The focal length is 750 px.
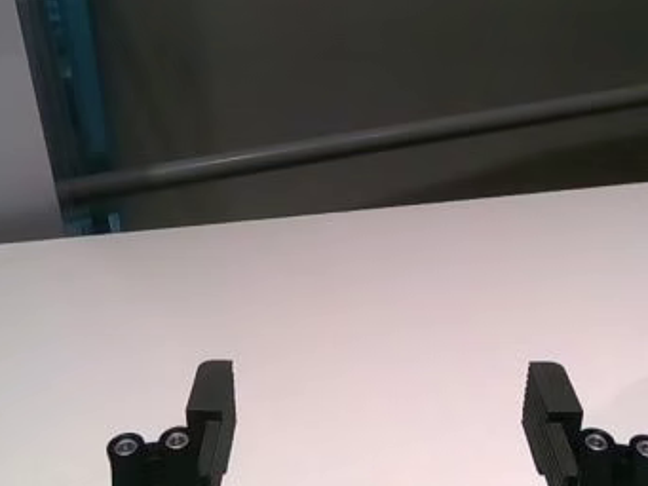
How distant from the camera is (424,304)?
39.1 centimetres

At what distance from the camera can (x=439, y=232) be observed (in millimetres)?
461

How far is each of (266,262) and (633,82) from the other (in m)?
0.78

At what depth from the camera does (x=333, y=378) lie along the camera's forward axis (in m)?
0.34

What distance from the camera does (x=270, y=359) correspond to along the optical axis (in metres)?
0.36

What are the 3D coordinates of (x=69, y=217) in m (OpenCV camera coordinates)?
(-0.195, -0.020, 0.575)

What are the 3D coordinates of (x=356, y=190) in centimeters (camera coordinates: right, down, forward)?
(3.9, -6.4, 90.1)

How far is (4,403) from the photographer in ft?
1.13

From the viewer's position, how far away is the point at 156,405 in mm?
336

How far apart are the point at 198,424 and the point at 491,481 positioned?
166 millimetres

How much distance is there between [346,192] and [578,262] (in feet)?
1.64

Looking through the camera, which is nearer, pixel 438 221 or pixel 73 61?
pixel 438 221

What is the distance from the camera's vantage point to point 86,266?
0.45 meters

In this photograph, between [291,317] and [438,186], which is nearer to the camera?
[291,317]

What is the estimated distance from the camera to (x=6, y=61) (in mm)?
475

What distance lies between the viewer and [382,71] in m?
0.93

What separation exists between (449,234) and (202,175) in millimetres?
316

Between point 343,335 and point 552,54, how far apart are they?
0.73 metres

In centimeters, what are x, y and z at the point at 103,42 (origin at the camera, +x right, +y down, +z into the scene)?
(-25.1, -22.9, 84.0)

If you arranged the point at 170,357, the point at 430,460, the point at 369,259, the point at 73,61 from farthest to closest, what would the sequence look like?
1. the point at 73,61
2. the point at 369,259
3. the point at 170,357
4. the point at 430,460

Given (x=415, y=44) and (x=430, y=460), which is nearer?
(x=430, y=460)

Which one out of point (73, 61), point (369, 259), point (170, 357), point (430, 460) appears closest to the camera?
point (430, 460)

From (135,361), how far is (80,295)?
80 millimetres
